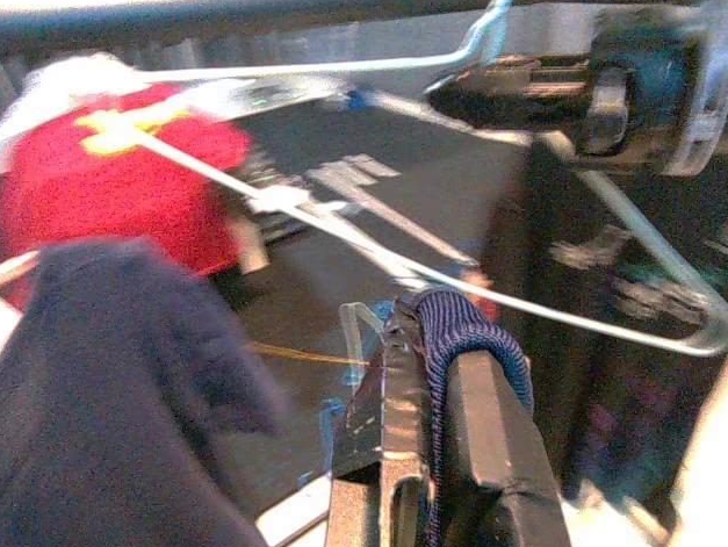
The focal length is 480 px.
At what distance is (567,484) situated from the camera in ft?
2.87

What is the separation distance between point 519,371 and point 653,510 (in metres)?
0.99

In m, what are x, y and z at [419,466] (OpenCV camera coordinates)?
(0.008, 0.027, 0.065)

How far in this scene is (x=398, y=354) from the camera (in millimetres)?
76

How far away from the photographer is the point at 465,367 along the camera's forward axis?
0.247 feet

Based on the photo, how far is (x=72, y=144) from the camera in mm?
1081

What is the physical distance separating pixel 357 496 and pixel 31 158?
4.191 ft

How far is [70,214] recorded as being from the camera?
3.311 ft

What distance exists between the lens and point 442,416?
71 mm

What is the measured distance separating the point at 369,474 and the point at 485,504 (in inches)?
0.60

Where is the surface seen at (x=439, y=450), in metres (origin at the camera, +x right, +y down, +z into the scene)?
(0.011, 0.025, 0.067)

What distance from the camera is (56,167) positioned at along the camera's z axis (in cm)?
101.8

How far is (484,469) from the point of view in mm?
61

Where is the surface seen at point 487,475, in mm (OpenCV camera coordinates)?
(16, 26, 60)

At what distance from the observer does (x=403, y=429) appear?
66mm
